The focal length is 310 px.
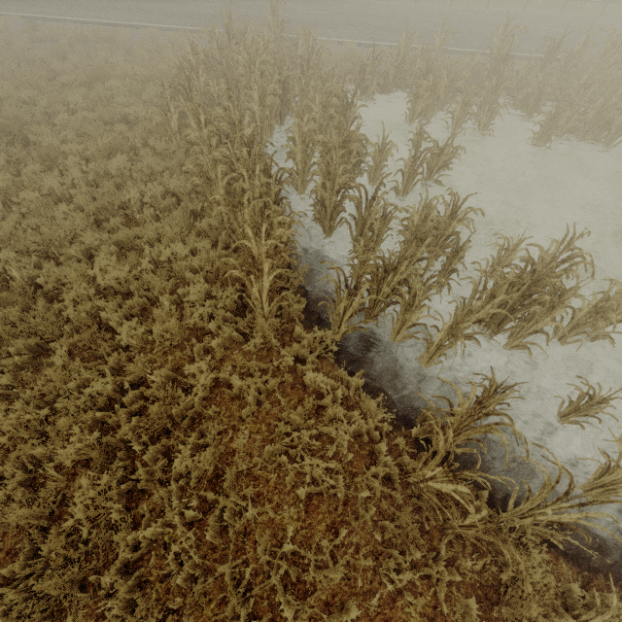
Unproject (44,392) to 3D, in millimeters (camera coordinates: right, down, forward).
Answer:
(-4091, 1245, 4770)

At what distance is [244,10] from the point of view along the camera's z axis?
16.3 m

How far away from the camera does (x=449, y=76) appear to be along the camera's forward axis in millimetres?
10180

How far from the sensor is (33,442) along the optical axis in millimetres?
4203

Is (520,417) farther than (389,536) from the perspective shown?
Yes

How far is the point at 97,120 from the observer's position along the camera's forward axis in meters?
8.91

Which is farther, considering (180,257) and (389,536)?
(180,257)

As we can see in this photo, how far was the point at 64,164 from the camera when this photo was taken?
8.27 meters

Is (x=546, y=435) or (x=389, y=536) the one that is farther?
(x=546, y=435)

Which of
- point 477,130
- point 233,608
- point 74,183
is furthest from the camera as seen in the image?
point 477,130

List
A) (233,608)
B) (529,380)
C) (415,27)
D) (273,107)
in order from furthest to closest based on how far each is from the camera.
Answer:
(415,27) > (273,107) > (529,380) > (233,608)

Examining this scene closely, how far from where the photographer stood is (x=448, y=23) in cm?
1532

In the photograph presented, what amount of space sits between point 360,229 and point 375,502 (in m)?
4.84

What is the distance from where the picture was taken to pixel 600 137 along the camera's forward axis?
9594 mm

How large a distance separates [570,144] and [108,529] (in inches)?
632

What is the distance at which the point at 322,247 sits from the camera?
7129 millimetres

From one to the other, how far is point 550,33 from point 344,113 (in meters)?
14.0

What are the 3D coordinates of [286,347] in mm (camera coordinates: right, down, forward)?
(-406, 596, 5090)

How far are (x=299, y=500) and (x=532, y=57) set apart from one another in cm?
1455

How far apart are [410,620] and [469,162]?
1136 cm

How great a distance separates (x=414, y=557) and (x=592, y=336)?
16.9 feet

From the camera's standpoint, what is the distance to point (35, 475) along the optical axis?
4.18 metres

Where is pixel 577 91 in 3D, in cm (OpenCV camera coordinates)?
(891, -732, 1038)
